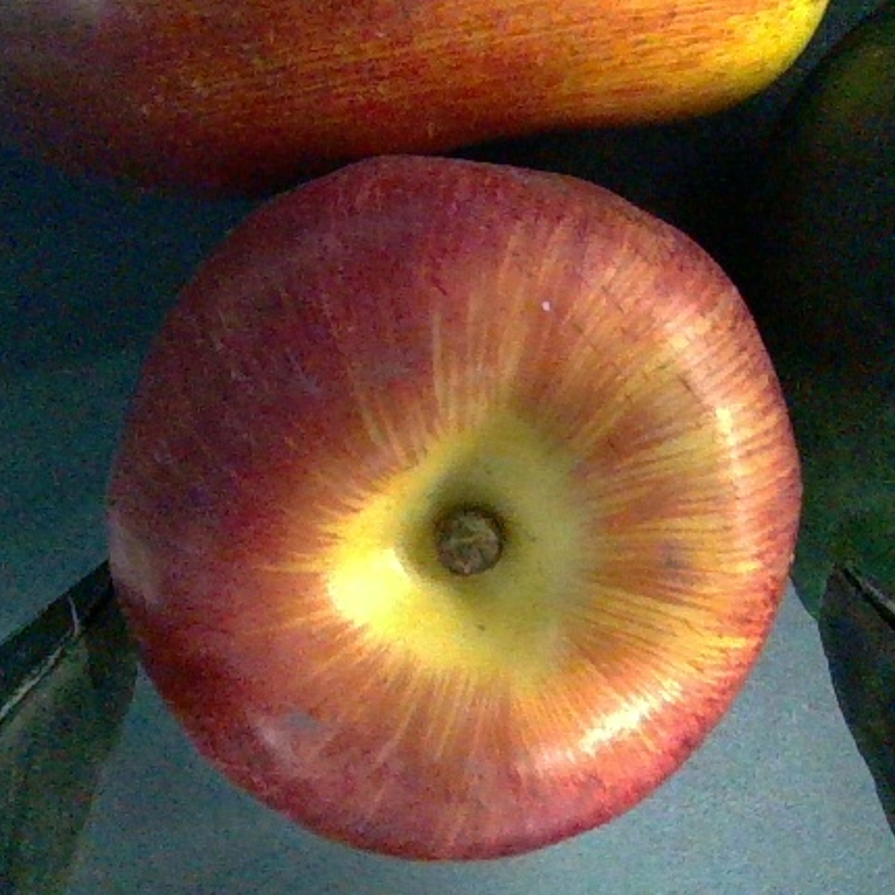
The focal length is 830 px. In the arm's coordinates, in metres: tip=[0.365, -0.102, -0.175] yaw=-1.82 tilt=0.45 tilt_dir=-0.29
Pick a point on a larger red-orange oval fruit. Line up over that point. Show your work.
Larger red-orange oval fruit: pixel (329, 19)
Spot straight below the gripper: (477, 591)
Gap right in the picture ≈ -0.017 m
Gap up in the picture ≈ 0.060 m
Picture right, in the arm's axes = (cos(yaw), sin(yaw)) = (cos(-1.82), sin(-1.82)) = (-0.247, -0.969)
Picture up, in the arm's axes = (-sin(yaw), cos(yaw)) = (0.969, -0.247)
Move = gap right · picture right + gap up · picture up = -0.017 · (-0.247, -0.969) + 0.060 · (0.969, -0.247) = (0.062, 0.002) m
Goal = tip + move = (0.365, -0.102) + (0.062, 0.002) = (0.427, -0.100) m
Length of the move = √(0.062² + 0.002²) = 0.062 m
Already lined up (within 0.02 m)? 0.062 ≥ 0.02, so no
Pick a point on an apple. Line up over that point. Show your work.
Apple: pixel (454, 513)
Spot straight below the gripper: (477, 591)
Gap right in the picture ≈ -0.004 m
Gap up in the picture ≈ 0.013 m
Picture right, in the arm's axes = (cos(yaw), sin(yaw)) = (cos(-1.82), sin(-1.82)) = (-0.247, -0.969)
Picture up, in the arm's axes = (-sin(yaw), cos(yaw)) = (0.969, -0.247)
Move = gap right · picture right + gap up · picture up = -0.004 · (-0.247, -0.969) + 0.013 · (0.969, -0.247) = (0.014, 0.001) m
Goal = tip + move = (0.365, -0.102) + (0.014, 0.001) = (0.379, -0.101) m
Length of the move = √(0.014² + 0.001²) = 0.014 m
Already lined up (within 0.02 m)? 0.014 < 0.02, so yes
